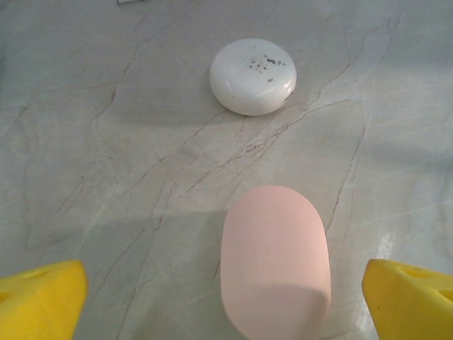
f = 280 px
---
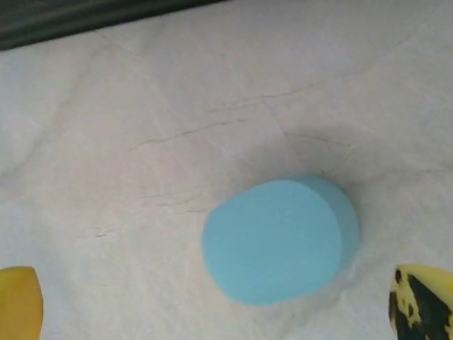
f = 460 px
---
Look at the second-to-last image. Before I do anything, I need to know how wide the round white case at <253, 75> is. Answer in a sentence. Side to side, the width of the round white case at <253, 75> is about 4.9 centimetres.
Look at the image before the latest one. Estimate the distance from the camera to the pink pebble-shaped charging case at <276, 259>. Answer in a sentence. In camera coordinates, the pink pebble-shaped charging case at <276, 259> has a depth of 10.2 centimetres.
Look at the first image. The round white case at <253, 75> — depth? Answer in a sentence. The distance from the camera to the round white case at <253, 75> is 14.9 centimetres.
